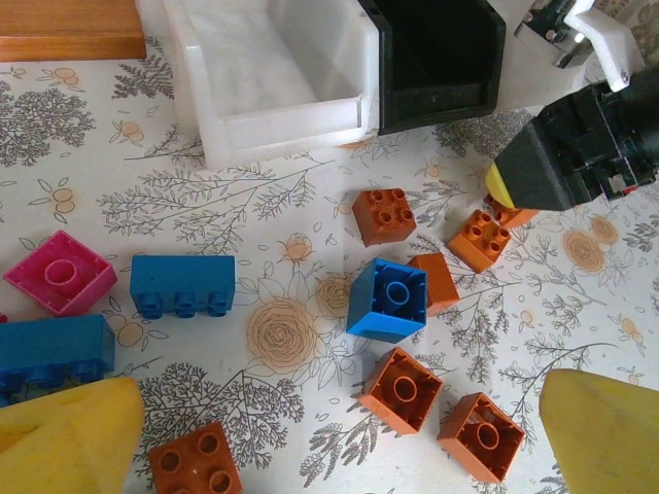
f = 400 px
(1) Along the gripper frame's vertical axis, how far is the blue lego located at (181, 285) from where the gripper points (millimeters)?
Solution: down: 28 millimeters
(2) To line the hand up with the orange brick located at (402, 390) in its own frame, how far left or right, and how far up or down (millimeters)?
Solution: right: 35 millimeters, down: 91 millimeters
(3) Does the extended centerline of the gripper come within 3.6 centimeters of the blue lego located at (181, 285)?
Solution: no
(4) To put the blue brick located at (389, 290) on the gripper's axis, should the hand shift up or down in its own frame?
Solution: down
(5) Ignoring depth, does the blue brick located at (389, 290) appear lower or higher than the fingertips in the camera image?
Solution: higher
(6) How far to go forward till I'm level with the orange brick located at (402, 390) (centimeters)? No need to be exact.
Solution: about 9 centimeters
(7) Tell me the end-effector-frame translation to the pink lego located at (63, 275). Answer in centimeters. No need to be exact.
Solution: left: 13 centimeters, down: 2 centimeters, forward: 10 centimeters
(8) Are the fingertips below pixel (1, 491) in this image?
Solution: no
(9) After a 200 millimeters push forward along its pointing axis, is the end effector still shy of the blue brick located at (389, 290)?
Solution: no
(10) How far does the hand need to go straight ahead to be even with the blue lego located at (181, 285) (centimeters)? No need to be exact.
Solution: about 9 centimeters
